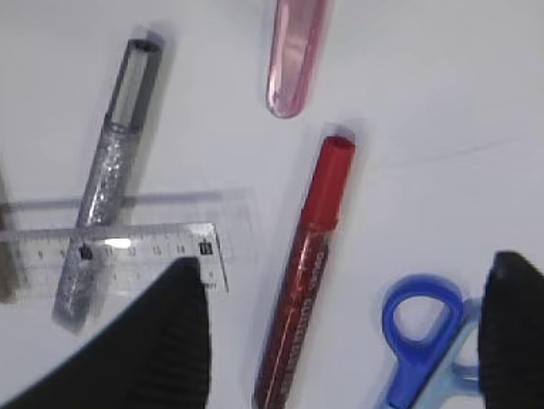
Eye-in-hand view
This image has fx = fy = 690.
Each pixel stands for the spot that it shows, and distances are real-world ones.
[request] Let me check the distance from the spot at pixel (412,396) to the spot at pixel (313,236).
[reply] 7.6 centimeters
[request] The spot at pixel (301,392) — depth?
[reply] 30.1 centimeters
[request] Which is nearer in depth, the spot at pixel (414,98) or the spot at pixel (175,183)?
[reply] the spot at pixel (414,98)
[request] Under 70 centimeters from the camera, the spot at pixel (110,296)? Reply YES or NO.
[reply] YES
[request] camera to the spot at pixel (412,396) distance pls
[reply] 27.5 centimeters
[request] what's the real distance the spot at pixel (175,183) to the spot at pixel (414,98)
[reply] 10.0 centimeters
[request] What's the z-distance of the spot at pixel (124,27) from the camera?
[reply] 25.6 centimeters
